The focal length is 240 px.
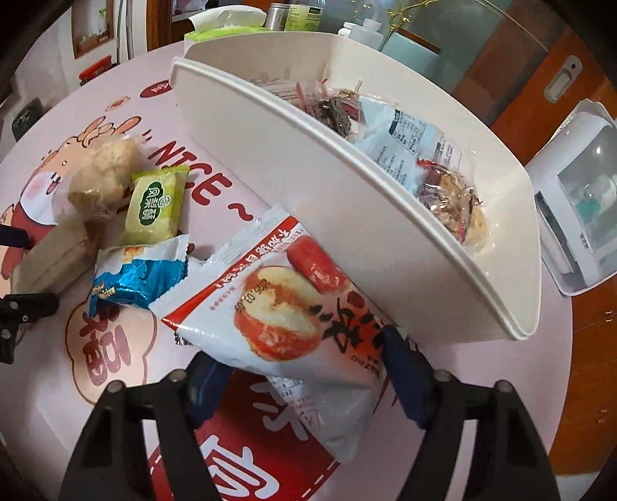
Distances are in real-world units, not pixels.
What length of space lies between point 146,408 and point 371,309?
140 mm

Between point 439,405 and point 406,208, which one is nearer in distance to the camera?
point 439,405

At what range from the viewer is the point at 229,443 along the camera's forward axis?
0.332 feet

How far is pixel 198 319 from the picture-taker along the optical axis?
0.081m

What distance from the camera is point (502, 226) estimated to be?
170mm

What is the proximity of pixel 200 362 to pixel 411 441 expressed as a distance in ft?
0.499

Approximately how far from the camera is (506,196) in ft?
0.649

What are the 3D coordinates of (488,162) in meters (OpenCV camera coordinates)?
(0.219, -0.125, 0.205)

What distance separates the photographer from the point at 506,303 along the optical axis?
0.105m

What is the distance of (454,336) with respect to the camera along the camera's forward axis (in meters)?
0.111

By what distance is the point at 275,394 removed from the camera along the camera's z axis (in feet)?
0.394

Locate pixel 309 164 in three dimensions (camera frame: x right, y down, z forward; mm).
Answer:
(0, -47, 103)

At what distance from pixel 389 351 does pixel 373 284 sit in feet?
0.167

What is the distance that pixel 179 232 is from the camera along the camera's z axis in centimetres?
14.3

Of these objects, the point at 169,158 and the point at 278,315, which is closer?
the point at 278,315

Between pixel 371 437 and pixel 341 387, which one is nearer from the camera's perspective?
pixel 341 387

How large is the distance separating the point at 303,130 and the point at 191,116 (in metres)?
0.128

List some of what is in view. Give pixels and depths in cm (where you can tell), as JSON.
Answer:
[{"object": "red-and-white bag", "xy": [285, 308], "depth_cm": 9.2}, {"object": "white appliance", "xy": [579, 193]}, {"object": "white bin", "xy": [347, 216], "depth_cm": 11.1}]
